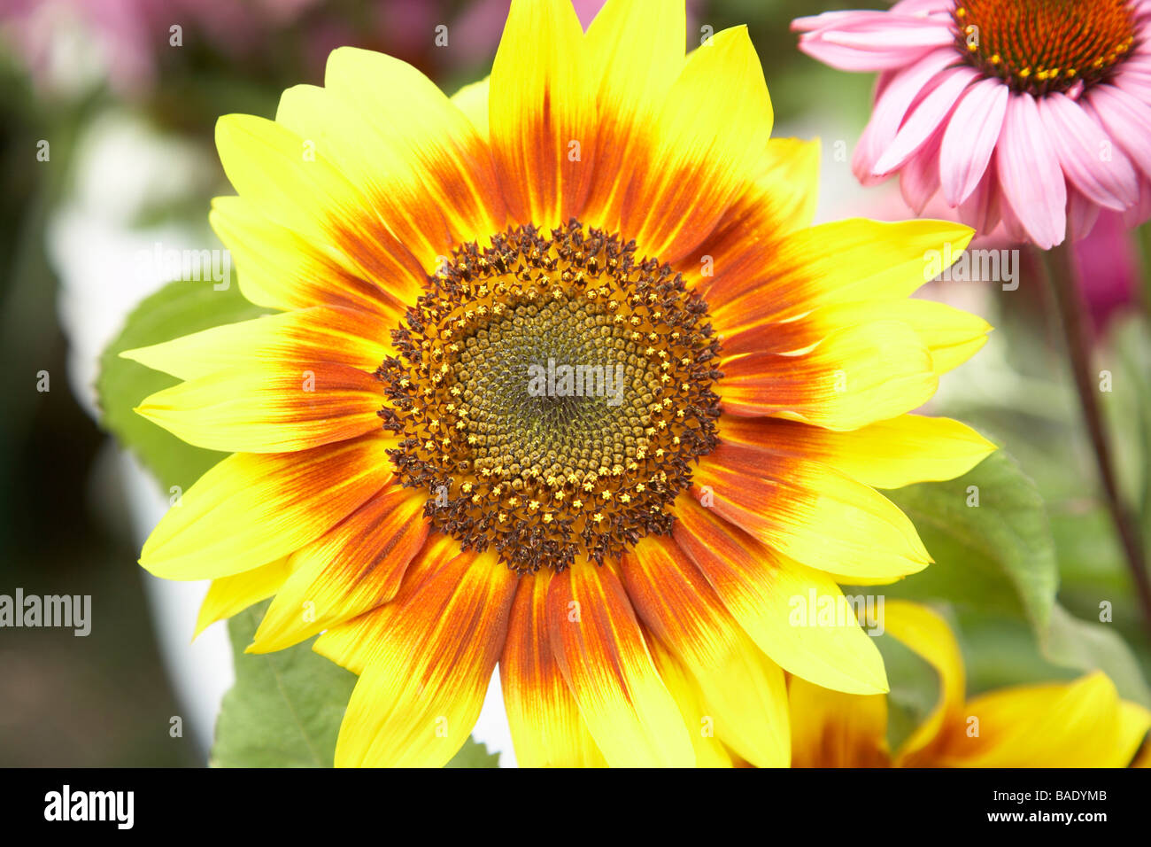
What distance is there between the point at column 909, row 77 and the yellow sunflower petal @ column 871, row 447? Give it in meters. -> 0.069 m
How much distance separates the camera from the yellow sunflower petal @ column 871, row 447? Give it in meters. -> 0.282 m
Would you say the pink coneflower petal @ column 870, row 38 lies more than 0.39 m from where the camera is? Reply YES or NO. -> NO
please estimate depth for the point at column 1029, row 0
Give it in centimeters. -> 29.3 cm
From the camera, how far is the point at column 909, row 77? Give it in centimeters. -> 29.0 cm
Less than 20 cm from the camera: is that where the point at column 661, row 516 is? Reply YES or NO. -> NO
